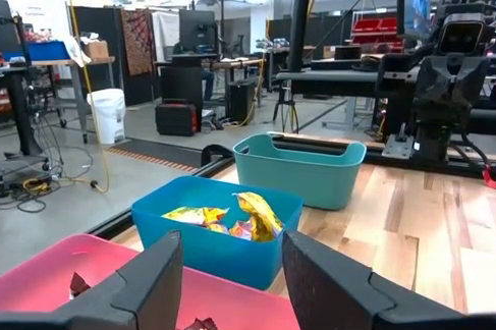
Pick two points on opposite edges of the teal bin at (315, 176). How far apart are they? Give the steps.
Physical size ≈ 17.9 cm
Edge pixels: (237, 166), (355, 177)
Size in the image = sqrt((355 - 237)^2 + (177 - 166)^2) = 119 px
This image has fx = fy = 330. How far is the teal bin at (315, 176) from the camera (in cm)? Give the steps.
Depth = focal length * physical size / size in the image = 330 * 17.9 / 119 = 49.6 cm
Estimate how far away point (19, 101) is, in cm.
312.6
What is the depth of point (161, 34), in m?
4.46
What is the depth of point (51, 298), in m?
0.33
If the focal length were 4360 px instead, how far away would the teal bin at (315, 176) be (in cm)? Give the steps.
Depth = focal length * physical size / size in the image = 4360 * 17.9 / 119 = 655.8 cm
